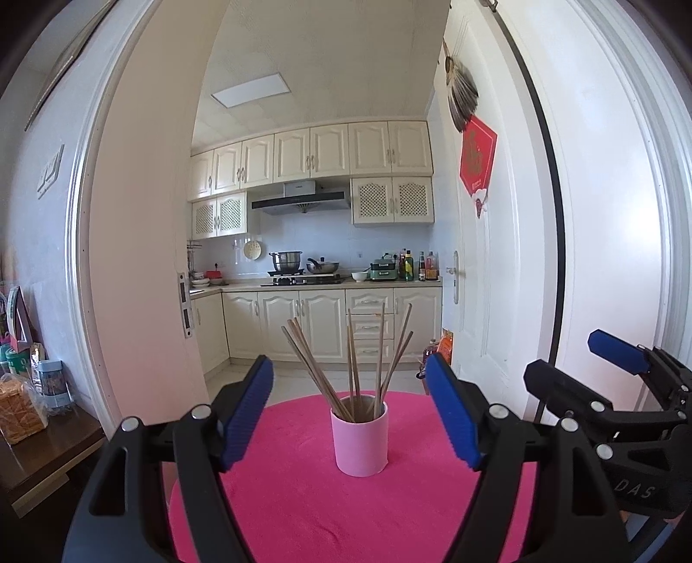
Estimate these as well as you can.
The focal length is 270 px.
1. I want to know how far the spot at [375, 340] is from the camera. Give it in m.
~2.24 m.
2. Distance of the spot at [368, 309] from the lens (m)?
~2.21 m.
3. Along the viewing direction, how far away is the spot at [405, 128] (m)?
~2.10 m.
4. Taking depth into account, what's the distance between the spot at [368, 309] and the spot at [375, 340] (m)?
~0.27 m.
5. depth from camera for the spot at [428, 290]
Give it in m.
~2.13 m.
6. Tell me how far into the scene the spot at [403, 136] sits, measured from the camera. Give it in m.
~2.12 m.
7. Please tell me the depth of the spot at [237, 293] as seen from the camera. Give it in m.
~2.30 m.
